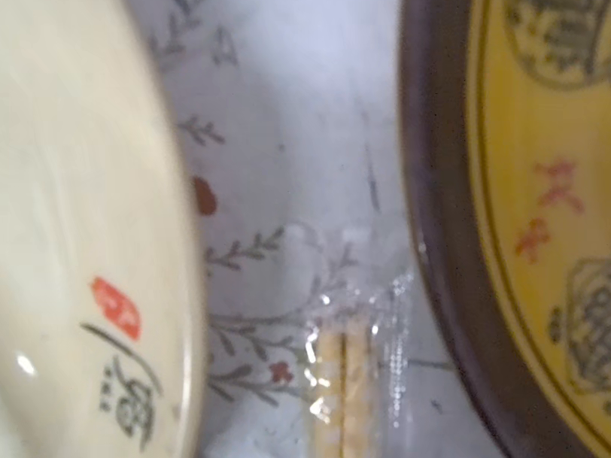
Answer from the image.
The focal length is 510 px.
Input: How far back from the lens is the surface at (x=238, y=151)? Measure in mm.
Output: Approximately 77 mm.
Input: In this photo, does the surface at (x=127, y=329) lie less than 30 mm from the point the shot was taken from? Write 1 for yes and 0 for no.
Output: 0
Input: Depth of the surface at (x=457, y=414) from the viewer? Measure in mm.
Output: Approximately 81 mm.
Input: What's the depth of the surface at (x=448, y=431) in this frame? Measure in mm.
Output: Approximately 82 mm.
Input: Find the distance between the surface at (x=363, y=168) and the camera. Measure in mm.
Output: Approximately 76 mm.
Input: Tell me the distance from the viewpoint to the surface at (x=193, y=2). Measure in mm.
Output: Approximately 75 mm.
Input: how far between the surface at (x=457, y=414) and the surface at (x=193, y=2)
Measure in mm.
Output: Approximately 71 mm.
